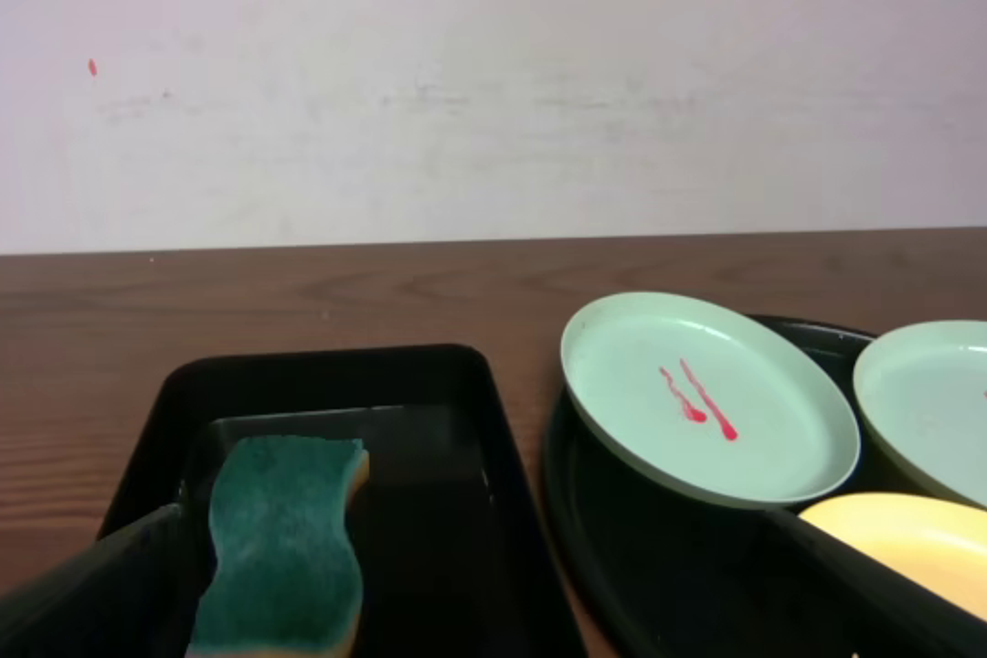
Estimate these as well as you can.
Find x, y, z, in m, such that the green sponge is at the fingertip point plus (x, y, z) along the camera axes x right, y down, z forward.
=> [-0.077, 0.074, 0.142]
